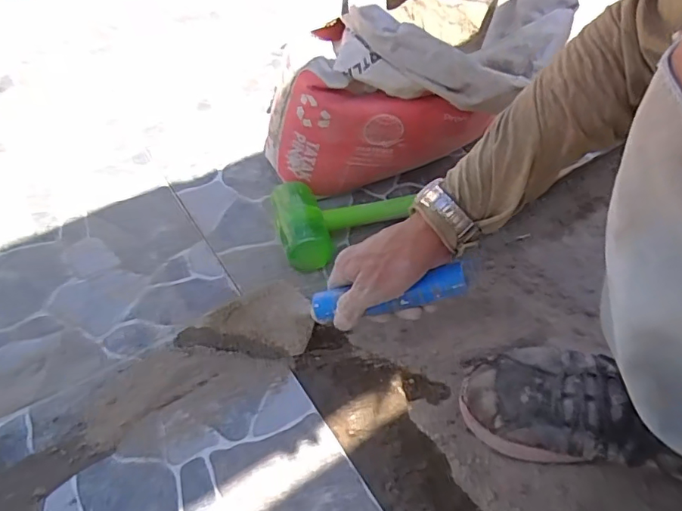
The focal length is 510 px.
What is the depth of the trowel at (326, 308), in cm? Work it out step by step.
Endpoints: (185, 330), (462, 293)
True size ≈ 29.5 cm
Size in the image = √((462 − 185)² + (330 − 293)²) = 279 px
Depth = focal length × true size ÷ size in the image = 510 × 29.5 ÷ 279 = 53.9 cm
